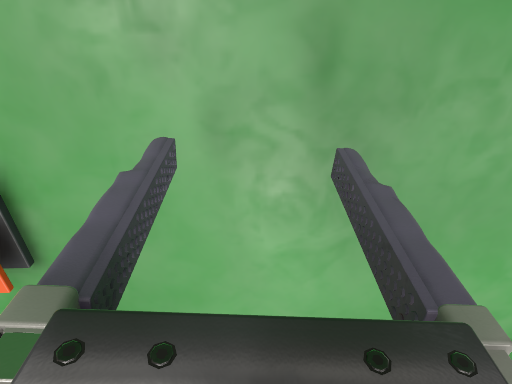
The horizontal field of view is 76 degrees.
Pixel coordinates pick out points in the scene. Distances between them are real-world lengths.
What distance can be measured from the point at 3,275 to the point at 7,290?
0.53 inches

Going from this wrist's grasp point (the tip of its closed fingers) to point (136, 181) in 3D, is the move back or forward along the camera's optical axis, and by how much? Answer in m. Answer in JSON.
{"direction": "back", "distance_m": 0.046}

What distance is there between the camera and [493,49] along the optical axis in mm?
192

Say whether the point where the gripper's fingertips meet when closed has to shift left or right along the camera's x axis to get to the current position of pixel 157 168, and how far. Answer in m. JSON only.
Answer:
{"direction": "left", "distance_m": 0.040}

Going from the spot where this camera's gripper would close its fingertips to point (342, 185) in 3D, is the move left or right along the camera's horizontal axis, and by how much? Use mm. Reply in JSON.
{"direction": "right", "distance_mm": 40}

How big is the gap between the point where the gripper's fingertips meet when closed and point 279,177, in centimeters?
7.1

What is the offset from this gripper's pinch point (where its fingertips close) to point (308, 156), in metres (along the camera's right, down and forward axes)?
(0.037, -0.007, 0.060)

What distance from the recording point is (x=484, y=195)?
0.808 ft

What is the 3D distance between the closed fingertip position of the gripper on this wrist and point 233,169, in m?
0.07

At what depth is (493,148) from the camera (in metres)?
0.23

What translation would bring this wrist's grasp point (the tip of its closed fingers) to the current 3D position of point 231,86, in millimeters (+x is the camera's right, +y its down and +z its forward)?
(-15, -48, 34)

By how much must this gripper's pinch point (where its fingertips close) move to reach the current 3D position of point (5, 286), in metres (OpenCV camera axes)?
(-0.186, 0.088, 0.074)

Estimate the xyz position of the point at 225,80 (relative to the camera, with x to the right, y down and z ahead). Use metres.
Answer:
(-0.019, -0.068, 0.199)

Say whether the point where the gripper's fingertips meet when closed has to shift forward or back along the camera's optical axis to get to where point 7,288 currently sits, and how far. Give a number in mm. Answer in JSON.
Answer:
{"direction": "forward", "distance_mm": 76}

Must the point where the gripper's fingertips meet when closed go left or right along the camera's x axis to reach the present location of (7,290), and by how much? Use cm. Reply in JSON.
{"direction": "left", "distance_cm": 18.7}

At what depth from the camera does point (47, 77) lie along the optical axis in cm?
19.7

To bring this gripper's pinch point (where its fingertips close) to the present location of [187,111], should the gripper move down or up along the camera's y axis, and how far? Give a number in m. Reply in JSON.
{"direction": "up", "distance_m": 0.034}

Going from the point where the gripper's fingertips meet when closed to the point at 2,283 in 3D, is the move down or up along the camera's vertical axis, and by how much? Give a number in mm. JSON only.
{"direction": "down", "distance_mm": 85}
